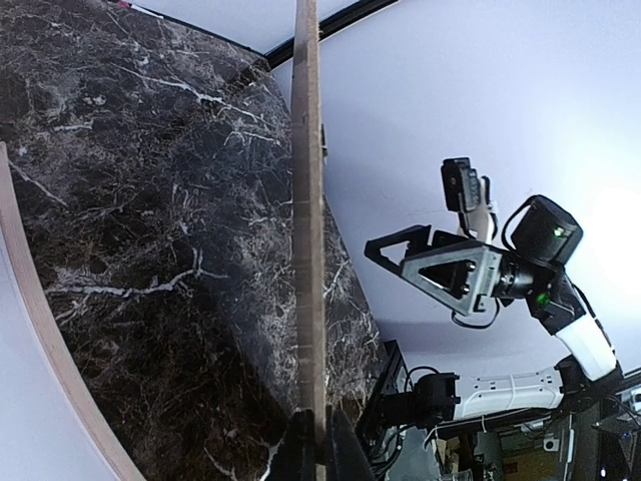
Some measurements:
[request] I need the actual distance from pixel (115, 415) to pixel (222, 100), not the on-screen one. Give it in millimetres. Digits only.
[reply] 440
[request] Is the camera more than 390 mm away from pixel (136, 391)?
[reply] no
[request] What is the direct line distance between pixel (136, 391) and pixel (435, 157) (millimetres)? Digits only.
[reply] 649
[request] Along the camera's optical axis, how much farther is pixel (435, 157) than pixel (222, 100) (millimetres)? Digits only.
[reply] 179
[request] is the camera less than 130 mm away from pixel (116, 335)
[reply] no
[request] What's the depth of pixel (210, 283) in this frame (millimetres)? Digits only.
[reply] 353
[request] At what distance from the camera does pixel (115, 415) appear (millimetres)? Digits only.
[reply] 212
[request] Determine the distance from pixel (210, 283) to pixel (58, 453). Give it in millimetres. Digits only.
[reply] 229
